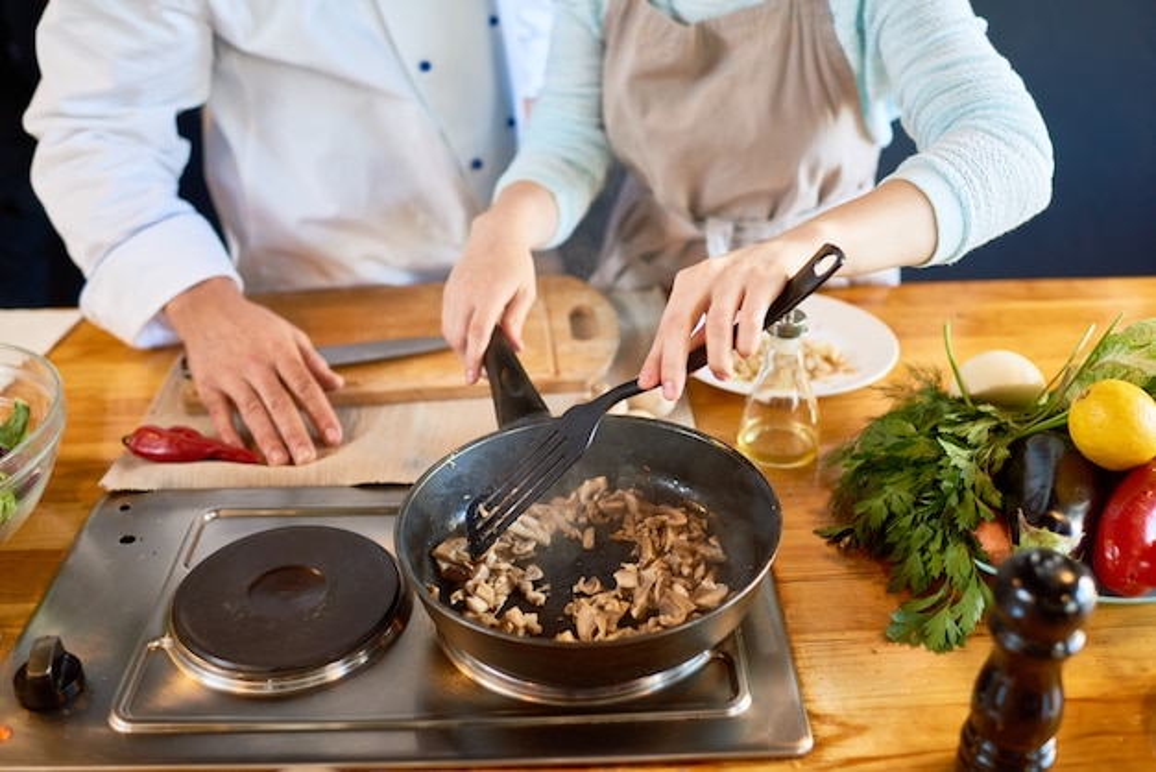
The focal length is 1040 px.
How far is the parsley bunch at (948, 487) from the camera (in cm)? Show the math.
Endpoints: (1091, 326), (954, 647)
Physical size ≈ 30.6 cm
Size in pixels = √((1091 - 954)² + (647 - 326)²) = 349 px
Distance = focal length × physical size / size in pixels = 1040 × 30.6 / 349 = 91.2 cm
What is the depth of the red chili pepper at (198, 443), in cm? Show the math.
Endpoints: (127, 449), (252, 451)
Physical size ≈ 13.5 cm
Size in pixels = √((252 - 127)² + (451 - 449)²) = 125 px
Distance = focal length × physical size / size in pixels = 1040 × 13.5 / 125 = 112.3 cm
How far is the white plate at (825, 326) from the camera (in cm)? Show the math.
Endpoints: (693, 375), (899, 347)
Physical size ≈ 25.9 cm
Size in pixels = √((899 - 693)² + (375 - 347)²) = 208 px
Distance = focal length × physical size / size in pixels = 1040 × 25.9 / 208 = 129.5 cm
